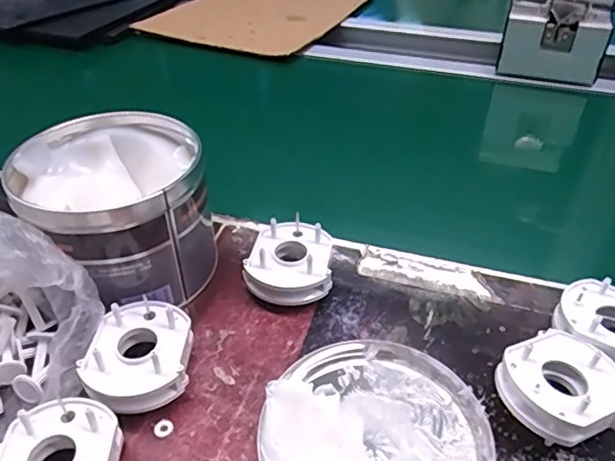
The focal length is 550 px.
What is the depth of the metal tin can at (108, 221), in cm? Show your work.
Opposite edges: (2, 189), (207, 189)
True span ≈ 15.1 cm
Apparent span = 207 - 2 = 205 px
Distance = focal length · true span / apparent span = 550 · 15.1 / 205 = 40.5 cm
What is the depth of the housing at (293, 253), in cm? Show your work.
Opposite edges: (296, 212), (296, 306)
True span ≈ 7.0 cm
Apparent span = 306 - 212 = 94 px
Distance = focal length · true span / apparent span = 550 · 7.0 / 94 = 41.0 cm
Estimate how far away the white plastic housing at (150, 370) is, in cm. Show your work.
Opposite edges: (76, 363), (188, 363)
True span ≈ 7.0 cm
Apparent span = 188 - 76 = 112 px
Distance = focal length · true span / apparent span = 550 · 7.0 / 112 = 34.4 cm
